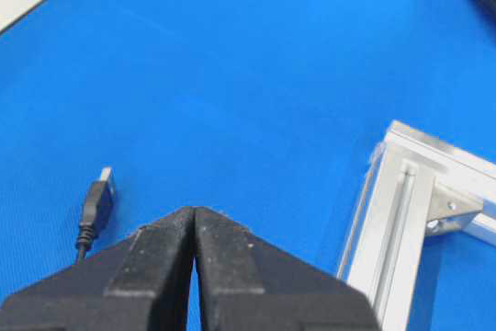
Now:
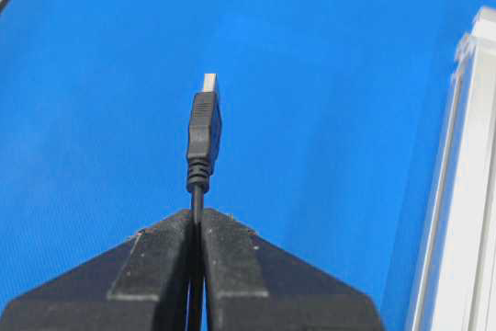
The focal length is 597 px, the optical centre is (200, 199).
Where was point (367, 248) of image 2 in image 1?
hidden
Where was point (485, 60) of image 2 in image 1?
[391, 160]
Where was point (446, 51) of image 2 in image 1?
[361, 155]
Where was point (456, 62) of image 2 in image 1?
[369, 164]
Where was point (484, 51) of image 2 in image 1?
[391, 153]
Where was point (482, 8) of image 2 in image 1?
[394, 121]
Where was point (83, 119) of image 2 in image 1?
[35, 151]
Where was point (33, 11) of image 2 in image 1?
[8, 58]
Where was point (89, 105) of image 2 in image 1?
[43, 141]
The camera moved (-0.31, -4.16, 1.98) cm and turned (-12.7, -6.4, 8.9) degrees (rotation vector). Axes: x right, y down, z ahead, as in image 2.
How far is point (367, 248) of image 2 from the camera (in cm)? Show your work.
Same point in image 1: hidden, so can't triangulate
Estimated depth ≈ 24.7 cm
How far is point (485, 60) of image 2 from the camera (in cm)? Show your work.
Same point in image 1: (391, 160)
Lens distortion: small
Corrected for the turn = (391, 160) rotated by (12.7, 6.4, -8.9) degrees = (459, -20)
Parallax in y = -20 - 60 = -80 px
Pixels from centre = -20 - 199 = -219 px
Depth = (focal length × move down - pixels from centre × move ahead) / parallax = (597 × (-4.16) - (-219) × 1.98) / (-80) = (-2483.52 - (-433.62)) / (-80) = -2049.9 / (-80) = 25.6 cm
